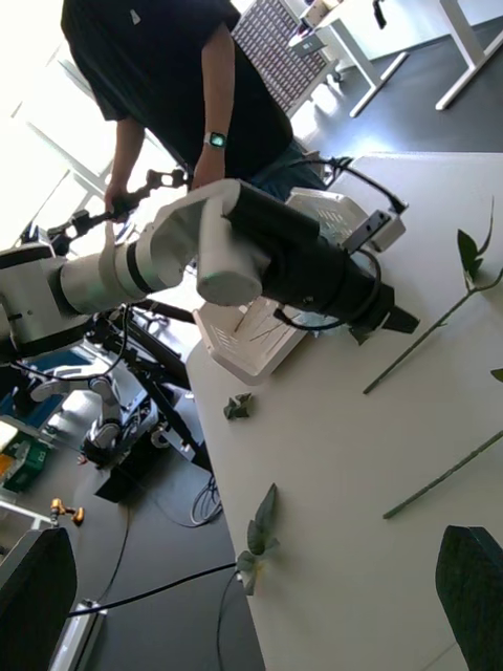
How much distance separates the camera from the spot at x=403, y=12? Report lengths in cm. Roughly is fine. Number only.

276

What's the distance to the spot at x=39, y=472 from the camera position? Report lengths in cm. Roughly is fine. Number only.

416

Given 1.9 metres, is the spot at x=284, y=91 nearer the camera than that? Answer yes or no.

no

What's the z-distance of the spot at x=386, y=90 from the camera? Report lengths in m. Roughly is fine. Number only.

3.01

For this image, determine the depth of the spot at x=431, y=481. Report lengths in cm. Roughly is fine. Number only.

44

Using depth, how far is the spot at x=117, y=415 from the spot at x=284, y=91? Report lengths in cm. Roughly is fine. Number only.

335

